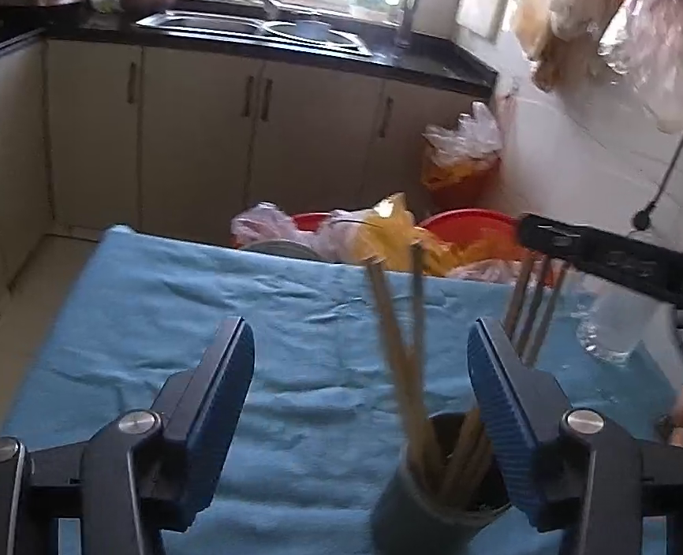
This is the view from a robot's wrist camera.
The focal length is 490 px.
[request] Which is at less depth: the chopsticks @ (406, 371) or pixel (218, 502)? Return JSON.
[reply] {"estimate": "chopsticks @ (406, 371)"}
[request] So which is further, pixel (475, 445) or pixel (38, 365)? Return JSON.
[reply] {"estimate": "pixel (38, 365)"}
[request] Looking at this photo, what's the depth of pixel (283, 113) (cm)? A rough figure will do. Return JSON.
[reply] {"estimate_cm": 139}
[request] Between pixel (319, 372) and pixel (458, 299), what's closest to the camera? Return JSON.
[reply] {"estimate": "pixel (319, 372)"}
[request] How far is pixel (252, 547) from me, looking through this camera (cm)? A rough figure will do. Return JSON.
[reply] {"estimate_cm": 30}
